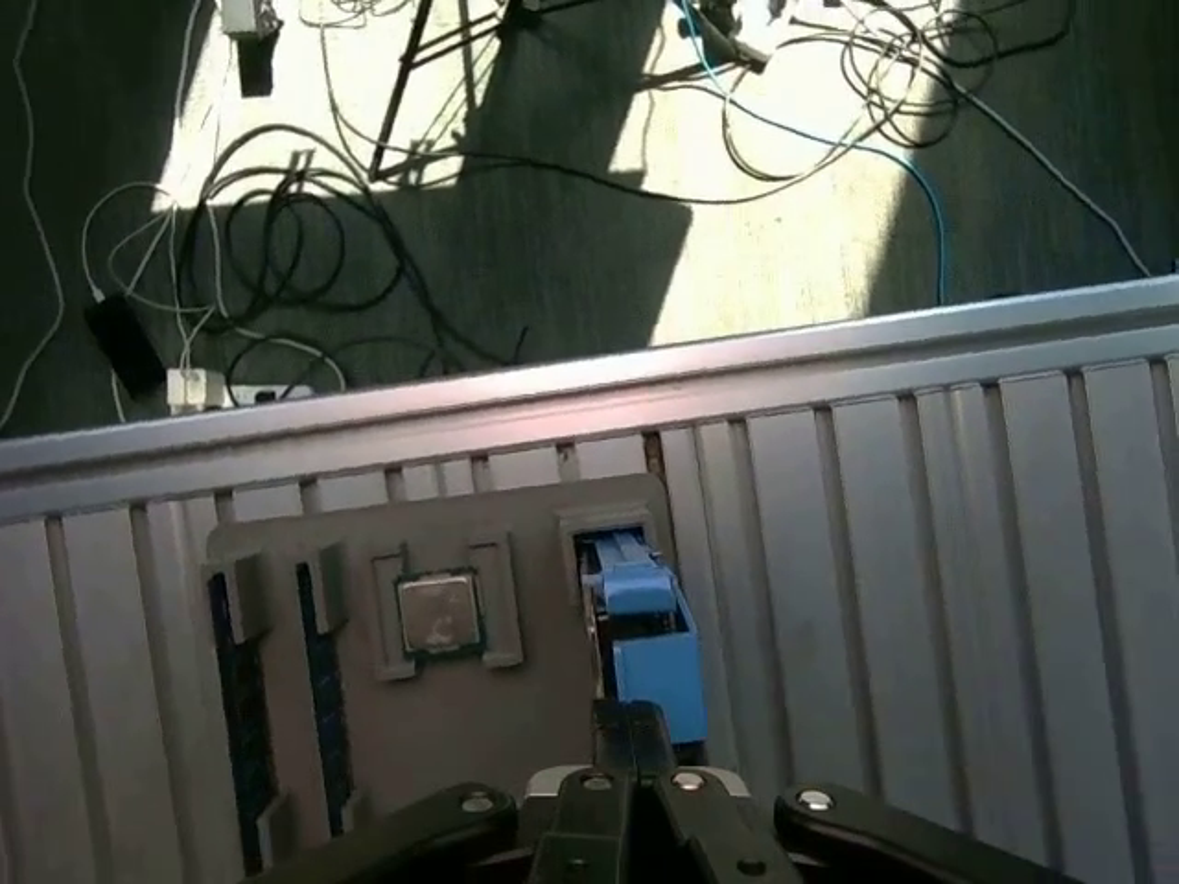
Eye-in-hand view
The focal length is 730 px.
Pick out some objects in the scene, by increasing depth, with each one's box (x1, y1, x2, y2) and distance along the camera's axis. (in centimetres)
- square metal chip: [396, 573, 483, 656], 31.4 cm
- black cable: [383, 144, 781, 206], 116.4 cm
- black cable: [840, 11, 998, 149], 116.5 cm
- white power strip: [223, 385, 315, 409], 116.9 cm
- black cable: [177, 123, 518, 372], 117.1 cm
- black power adapter: [85, 295, 166, 400], 117.2 cm

